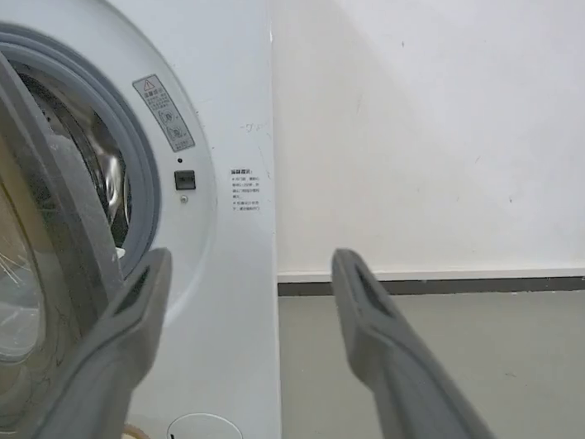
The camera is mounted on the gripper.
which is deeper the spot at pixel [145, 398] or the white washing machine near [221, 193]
The spot at pixel [145, 398]
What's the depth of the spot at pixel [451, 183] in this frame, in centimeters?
About 98.8 centimeters
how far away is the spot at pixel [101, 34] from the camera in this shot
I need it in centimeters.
About 38.5 centimeters
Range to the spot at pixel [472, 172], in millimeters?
About 983 millimeters
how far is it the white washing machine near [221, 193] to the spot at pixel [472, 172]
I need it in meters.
About 0.738 meters
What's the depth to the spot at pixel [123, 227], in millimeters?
About 475 millimeters
